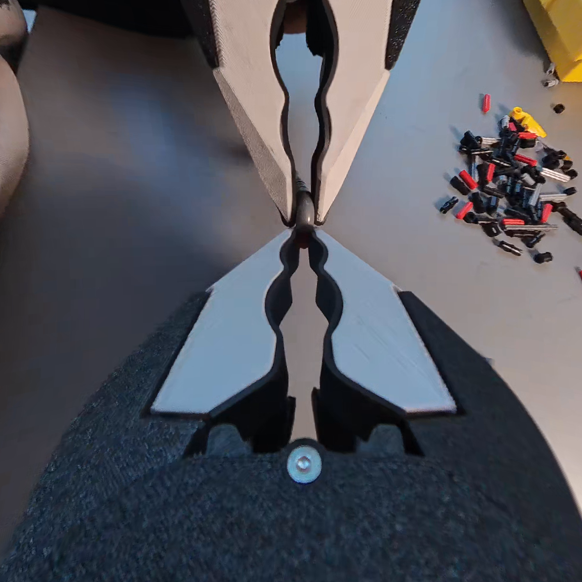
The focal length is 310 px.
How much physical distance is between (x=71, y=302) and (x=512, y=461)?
19.6 cm

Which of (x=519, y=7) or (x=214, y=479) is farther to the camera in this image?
(x=519, y=7)

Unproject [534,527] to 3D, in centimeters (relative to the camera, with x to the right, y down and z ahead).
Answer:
(3.7, 3.6, 5.0)

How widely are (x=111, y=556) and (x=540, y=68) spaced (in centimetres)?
40.6

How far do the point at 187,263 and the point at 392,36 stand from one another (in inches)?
5.78

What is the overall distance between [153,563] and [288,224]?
0.374 ft

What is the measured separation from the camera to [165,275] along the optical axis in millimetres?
182

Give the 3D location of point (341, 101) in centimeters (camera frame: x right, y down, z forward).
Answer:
(1.9, -7.1, 11.0)

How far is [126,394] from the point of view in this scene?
7.1 cm

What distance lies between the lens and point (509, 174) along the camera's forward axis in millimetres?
221

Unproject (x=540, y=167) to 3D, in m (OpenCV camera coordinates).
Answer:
(0.197, -0.099, 0.227)

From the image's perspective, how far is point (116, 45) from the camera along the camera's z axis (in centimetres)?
21.2

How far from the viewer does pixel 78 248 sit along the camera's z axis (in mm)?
180

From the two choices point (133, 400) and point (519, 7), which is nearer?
point (133, 400)

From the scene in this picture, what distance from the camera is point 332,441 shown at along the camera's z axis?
0.568 feet

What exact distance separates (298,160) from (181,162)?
7.6 cm

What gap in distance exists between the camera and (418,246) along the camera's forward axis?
20.4cm

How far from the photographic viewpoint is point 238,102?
0.108m

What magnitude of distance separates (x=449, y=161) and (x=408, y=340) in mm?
202

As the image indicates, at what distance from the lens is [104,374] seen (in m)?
0.169
